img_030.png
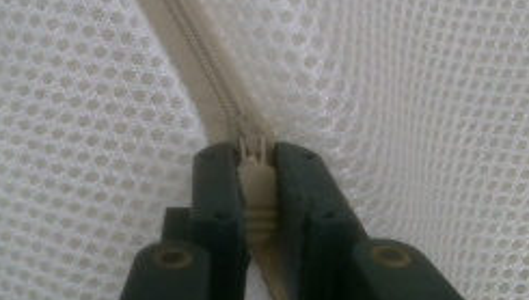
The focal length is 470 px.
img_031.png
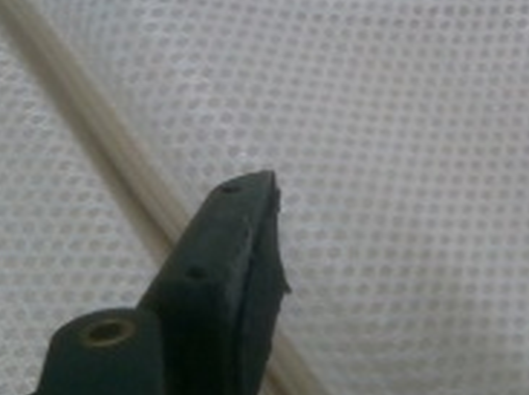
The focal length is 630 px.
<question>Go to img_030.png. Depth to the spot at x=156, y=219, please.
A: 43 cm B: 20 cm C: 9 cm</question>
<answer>C</answer>
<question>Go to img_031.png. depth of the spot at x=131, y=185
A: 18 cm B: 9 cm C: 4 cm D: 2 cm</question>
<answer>A</answer>
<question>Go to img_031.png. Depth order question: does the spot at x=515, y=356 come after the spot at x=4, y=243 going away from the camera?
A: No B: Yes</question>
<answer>A</answer>
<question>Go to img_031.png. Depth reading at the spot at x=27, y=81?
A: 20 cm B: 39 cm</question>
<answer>A</answer>
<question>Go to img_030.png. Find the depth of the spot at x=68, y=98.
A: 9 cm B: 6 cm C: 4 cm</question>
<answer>A</answer>
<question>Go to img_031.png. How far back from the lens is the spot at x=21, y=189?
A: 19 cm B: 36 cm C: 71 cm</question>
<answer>A</answer>
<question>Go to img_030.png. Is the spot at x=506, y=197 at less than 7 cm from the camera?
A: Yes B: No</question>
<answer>B</answer>
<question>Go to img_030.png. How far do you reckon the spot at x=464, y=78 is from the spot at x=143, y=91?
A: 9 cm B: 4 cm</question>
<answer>A</answer>
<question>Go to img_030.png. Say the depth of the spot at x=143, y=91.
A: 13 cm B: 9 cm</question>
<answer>B</answer>
